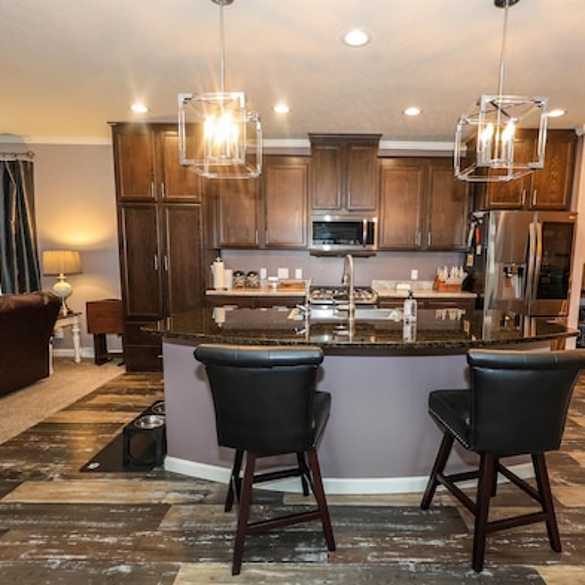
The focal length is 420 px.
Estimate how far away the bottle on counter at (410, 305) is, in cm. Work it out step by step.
Edge pixels: (410, 290), (409, 323)
Real size ≈ 19.3 cm
Apparent size = √((410 − 409)² + (323 − 290)²) = 33 px
Depth = focal length × real size / apparent size = 420 × 19.3 / 33 = 245.6 cm
